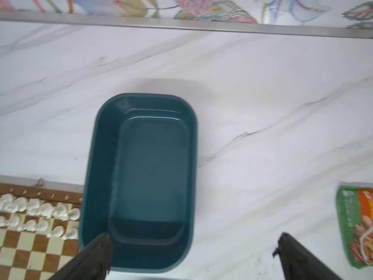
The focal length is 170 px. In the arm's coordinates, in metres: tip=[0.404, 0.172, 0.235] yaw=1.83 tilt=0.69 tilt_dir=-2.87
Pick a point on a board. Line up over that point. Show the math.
Board: pixel (7, 254)
Where the gripper would land: (193, 207)
Error right in the picture ≈ -0.307 m
Error up in the picture ≈ -0.074 m
Picture right, in the arm's axes = (cos(yaw), sin(yaw)) = (cos(1.83), sin(1.83)) = (-0.256, 0.967)
Picture up, in the arm's axes = (-sin(yaw), cos(yaw)) = (-0.967, -0.256)
Move = error right × picture right + error up × picture up = -0.307 × (-0.256, 0.967) + (-0.074) × (-0.967, -0.256) = (0.150, -0.278) m
Goal = tip + move = (0.404, 0.172) + (0.150, -0.278) = (0.554, -0.106) m
Distance to move = √(0.150² + (-0.278)²) = 0.316 m
Lined up before moving (within 0.02 m)? 0.316 ≥ 0.02, so no
